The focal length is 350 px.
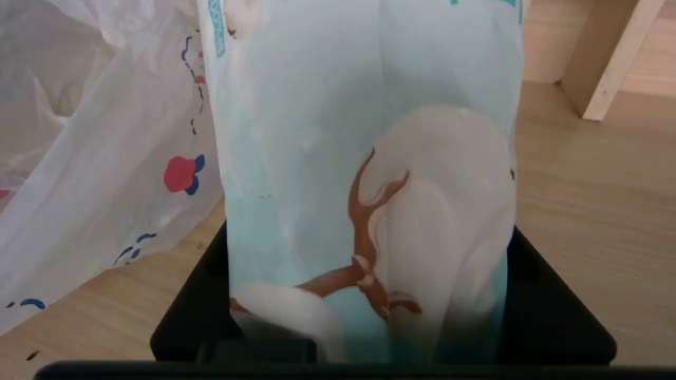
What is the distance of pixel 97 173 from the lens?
149 millimetres

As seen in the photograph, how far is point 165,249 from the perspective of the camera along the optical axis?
19.9 centimetres

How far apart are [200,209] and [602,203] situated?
28.3cm

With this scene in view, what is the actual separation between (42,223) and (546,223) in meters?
0.276

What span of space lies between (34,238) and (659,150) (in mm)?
446

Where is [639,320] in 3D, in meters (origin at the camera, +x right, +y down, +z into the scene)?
(0.158, 0.068, 0.179)

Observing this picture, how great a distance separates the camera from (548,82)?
422mm

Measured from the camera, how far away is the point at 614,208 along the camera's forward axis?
0.818ft

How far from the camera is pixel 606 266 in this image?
0.207 metres

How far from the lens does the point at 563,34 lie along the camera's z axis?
0.389 metres

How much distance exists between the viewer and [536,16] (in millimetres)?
389

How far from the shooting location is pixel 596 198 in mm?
257

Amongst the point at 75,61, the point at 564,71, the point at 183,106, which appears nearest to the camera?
the point at 183,106

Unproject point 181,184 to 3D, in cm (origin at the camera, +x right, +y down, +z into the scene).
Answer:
(-8.7, -0.3, 19.6)

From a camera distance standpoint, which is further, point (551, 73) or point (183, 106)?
point (551, 73)

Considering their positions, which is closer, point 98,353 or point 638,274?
point 98,353

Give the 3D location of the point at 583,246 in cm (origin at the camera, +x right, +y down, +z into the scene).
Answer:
(15.8, 3.7, 21.9)

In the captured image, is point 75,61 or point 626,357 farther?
point 75,61

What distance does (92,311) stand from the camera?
0.569ft

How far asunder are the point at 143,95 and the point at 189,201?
0.208 ft

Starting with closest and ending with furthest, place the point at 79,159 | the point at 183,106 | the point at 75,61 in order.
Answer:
the point at 79,159, the point at 183,106, the point at 75,61

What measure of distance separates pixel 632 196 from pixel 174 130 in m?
0.321

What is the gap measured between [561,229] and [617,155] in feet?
0.439
